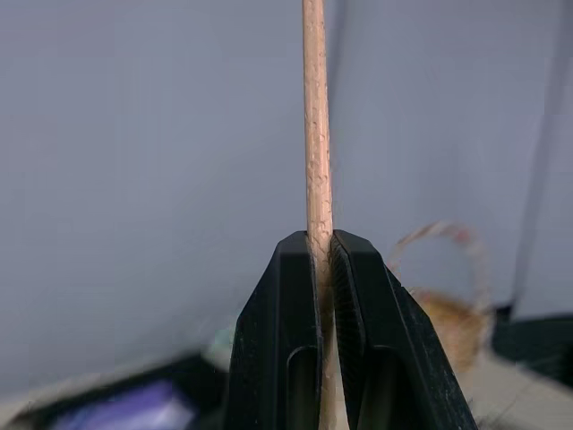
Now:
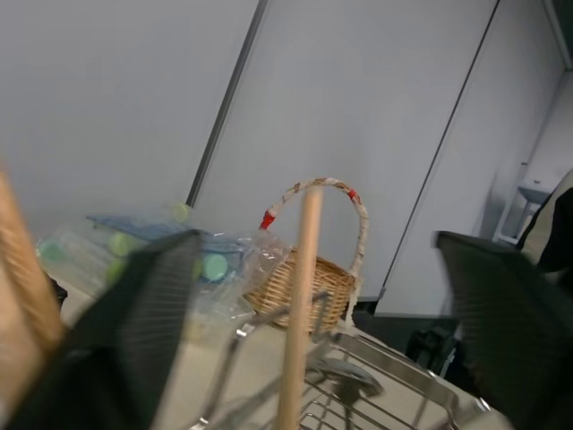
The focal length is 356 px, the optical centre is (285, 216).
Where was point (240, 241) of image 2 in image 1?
hidden
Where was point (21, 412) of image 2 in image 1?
on the gripper
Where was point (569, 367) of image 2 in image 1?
on the gripper
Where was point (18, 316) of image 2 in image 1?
out of view
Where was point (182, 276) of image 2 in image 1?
on the gripper
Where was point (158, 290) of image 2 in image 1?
on the gripper
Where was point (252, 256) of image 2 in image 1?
hidden
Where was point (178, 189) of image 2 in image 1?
hidden
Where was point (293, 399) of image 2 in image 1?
out of view
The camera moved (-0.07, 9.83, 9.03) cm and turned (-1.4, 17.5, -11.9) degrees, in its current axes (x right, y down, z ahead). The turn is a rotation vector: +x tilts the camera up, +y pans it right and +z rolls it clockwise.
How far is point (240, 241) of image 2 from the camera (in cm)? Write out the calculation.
In image 1: hidden, so can't triangulate
Estimated depth ≈ 50.5 cm
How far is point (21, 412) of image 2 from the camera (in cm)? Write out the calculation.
In image 1: it moves with the camera, so can't triangulate
Estimated depth ≈ 5.2 cm
